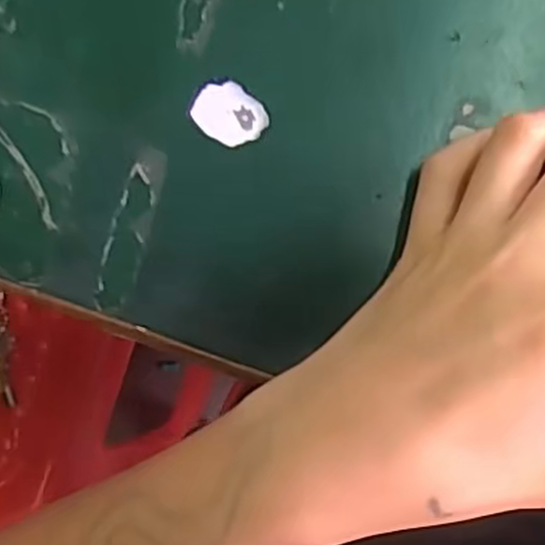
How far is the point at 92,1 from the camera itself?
0.24m

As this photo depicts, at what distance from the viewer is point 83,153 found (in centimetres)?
24.0

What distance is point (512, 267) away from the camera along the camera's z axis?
18.4cm

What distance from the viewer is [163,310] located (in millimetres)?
238

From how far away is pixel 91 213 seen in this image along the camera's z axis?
0.24 m

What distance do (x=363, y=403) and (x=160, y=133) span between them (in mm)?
106

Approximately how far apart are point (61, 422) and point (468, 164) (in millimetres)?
418

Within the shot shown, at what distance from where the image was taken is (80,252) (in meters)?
0.24

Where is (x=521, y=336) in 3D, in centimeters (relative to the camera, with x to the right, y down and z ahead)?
(6.1, 1.6, 17.5)

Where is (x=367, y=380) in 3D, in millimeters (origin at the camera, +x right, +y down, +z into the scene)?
(25, 29, 192)

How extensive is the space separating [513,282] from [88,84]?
13.9 cm

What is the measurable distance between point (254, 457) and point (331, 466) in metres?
0.02

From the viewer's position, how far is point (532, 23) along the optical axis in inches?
9.33

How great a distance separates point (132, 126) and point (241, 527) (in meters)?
0.12

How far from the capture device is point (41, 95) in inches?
9.52

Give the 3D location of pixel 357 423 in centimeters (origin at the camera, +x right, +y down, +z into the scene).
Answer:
(2.2, 3.9, 18.8)

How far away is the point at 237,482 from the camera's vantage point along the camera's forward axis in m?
0.20
